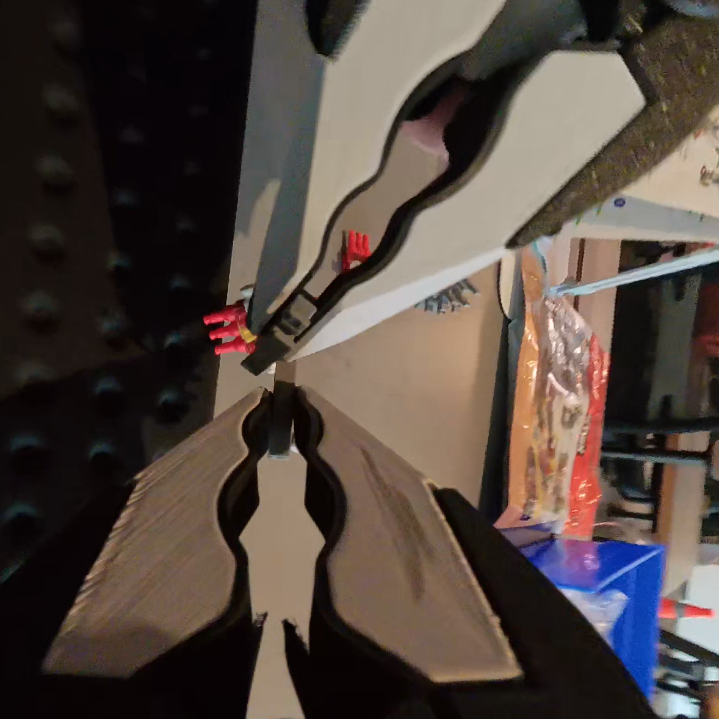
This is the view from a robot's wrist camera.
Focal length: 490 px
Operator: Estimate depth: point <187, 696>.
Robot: 6 cm
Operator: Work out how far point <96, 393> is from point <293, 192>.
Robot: 9 cm
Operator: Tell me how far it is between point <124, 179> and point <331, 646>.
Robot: 17 cm
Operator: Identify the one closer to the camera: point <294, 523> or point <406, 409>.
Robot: Point <294, 523>
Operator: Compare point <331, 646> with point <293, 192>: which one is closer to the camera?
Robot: Point <331, 646>
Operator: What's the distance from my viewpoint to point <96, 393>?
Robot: 16 cm
